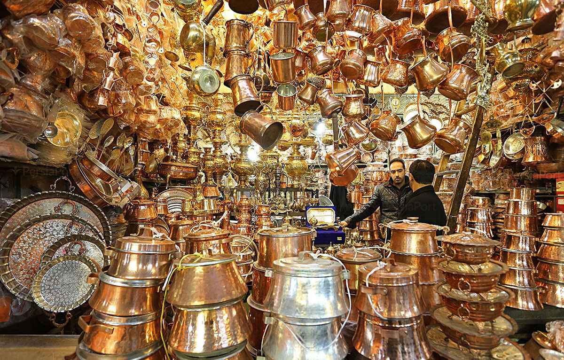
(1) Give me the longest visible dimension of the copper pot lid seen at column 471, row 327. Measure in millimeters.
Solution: about 382 millimeters
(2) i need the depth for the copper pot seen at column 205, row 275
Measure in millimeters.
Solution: about 1425 millimeters
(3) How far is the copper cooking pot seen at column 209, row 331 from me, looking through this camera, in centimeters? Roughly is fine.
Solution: about 137 centimeters
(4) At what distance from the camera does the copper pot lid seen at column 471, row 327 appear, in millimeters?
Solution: about 1508 millimeters
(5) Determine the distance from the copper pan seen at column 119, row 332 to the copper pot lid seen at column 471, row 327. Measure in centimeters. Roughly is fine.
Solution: about 152 centimeters
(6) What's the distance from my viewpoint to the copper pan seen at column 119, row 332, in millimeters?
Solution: about 1437 millimeters
